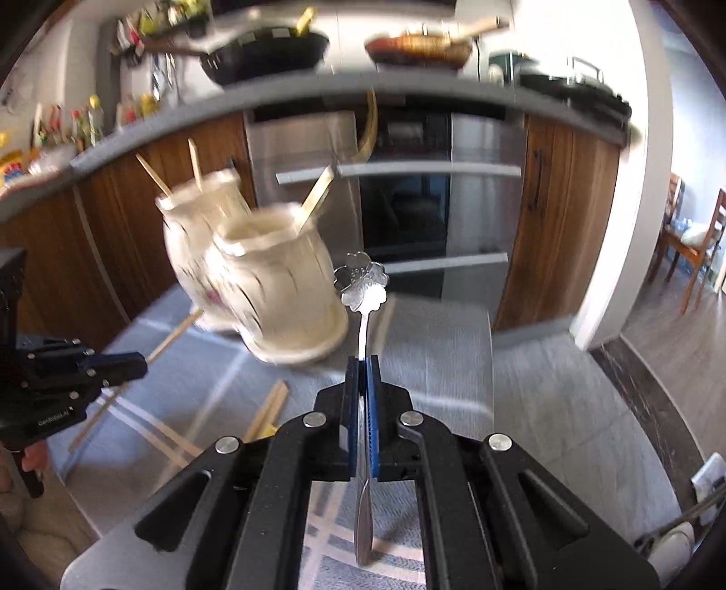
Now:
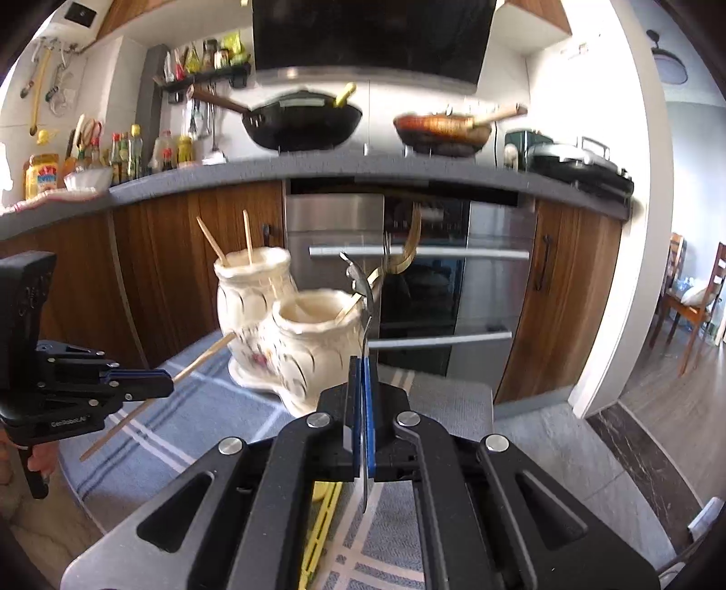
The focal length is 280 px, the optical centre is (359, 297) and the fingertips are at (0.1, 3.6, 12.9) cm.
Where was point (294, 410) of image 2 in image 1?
[257, 349]
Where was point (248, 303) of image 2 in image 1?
[192, 233]
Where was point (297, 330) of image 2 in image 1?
[238, 251]
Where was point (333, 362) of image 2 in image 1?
[285, 287]
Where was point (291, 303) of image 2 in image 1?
[242, 226]
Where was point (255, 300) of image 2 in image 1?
[199, 229]
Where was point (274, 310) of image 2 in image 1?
[215, 233]
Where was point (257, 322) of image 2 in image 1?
[203, 252]
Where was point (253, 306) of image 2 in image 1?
[197, 235]
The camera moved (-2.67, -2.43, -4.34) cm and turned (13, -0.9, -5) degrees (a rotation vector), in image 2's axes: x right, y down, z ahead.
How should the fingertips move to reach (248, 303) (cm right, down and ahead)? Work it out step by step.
Match in image 1: (192, 233)
Lens distortion: too large to triangulate
Estimated depth ≈ 25.1 cm
Right of the camera ≈ -10.5 cm
Down from the camera ≈ 0.5 cm
Offset = (right, down, depth) - fingertips = (-10.5, 0.5, 25.1) - (0.1, 3.6, 12.9) = (-10.6, -3.1, 12.2) cm
Between the fingers? no
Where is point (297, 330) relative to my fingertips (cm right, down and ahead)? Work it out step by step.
Match in image 1: (238, 251)
Lens distortion: too large to triangulate
Estimated depth ≈ 21.8 cm
Right of the camera = (x - centre x) * depth / focal length = (297 - 359) * 21.8 / 280 = -4.8 cm
Down from the camera = (y - centre y) * depth / focal length = (330 - 297) * 21.8 / 280 = 2.6 cm
Offset = (right, down, depth) - fingertips = (-4.8, 2.6, 21.8) - (0.1, 3.6, 12.9) = (-4.9, -1.0, 8.9) cm
Between the fingers? no
